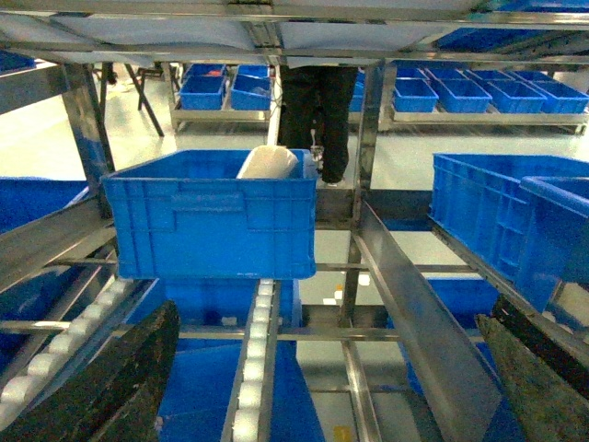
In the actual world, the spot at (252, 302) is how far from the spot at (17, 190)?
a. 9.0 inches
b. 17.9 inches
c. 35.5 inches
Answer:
c.
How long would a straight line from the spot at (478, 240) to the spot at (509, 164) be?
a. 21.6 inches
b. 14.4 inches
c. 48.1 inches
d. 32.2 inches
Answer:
b.
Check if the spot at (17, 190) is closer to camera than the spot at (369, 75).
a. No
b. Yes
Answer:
a.
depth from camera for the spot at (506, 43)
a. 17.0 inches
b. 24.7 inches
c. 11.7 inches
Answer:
b.
